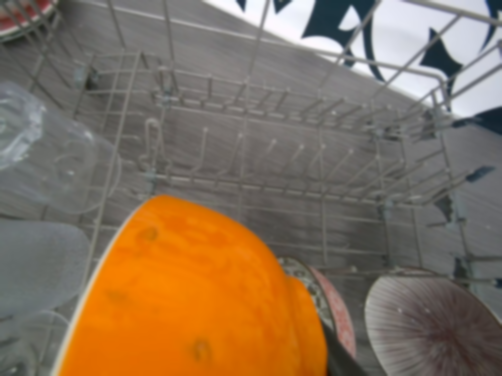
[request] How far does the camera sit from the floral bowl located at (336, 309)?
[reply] 0.165m.
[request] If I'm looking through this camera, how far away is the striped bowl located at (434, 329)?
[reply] 0.218m.
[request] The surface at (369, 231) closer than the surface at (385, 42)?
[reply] Yes.
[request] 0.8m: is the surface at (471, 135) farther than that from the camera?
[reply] No.
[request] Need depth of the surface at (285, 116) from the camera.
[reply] 0.345m.
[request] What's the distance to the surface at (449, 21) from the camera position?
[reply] 0.350m.
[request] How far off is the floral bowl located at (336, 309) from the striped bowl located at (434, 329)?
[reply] 0.132m.
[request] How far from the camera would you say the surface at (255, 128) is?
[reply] 0.327m.
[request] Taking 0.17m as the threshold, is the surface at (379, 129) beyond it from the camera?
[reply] Yes.
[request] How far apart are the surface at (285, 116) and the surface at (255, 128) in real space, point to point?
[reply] 0.056m.
